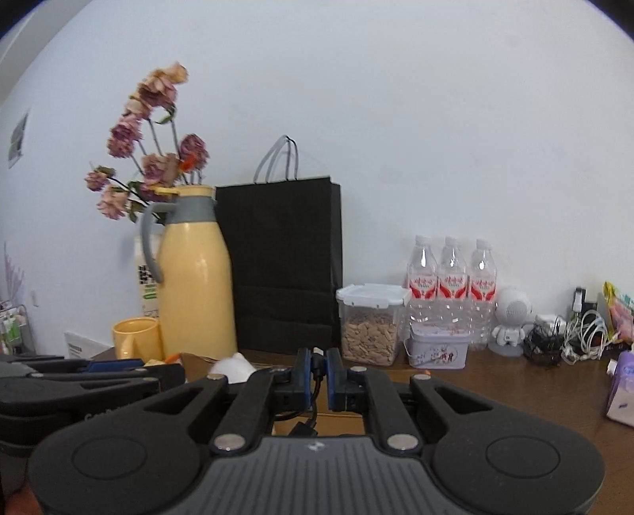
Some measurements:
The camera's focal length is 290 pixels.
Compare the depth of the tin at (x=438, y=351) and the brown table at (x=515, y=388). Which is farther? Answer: The tin
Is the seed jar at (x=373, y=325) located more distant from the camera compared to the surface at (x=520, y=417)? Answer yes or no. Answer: Yes
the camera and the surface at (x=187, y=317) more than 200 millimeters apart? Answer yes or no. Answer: Yes
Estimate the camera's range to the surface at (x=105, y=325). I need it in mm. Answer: Around 856 millimeters
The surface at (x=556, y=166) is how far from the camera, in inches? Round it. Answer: Around 18 inches
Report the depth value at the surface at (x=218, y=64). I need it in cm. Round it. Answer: Around 60 centimeters
